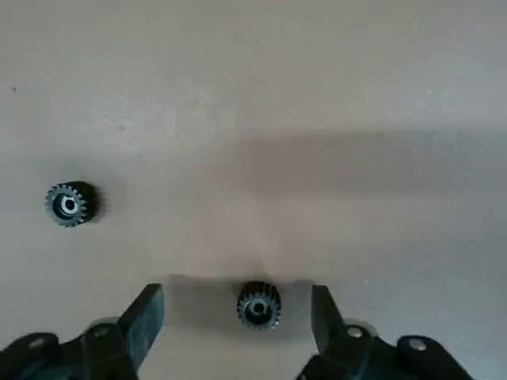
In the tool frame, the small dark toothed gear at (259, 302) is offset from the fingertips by 11mm to the right, 2mm down and 5mm back.
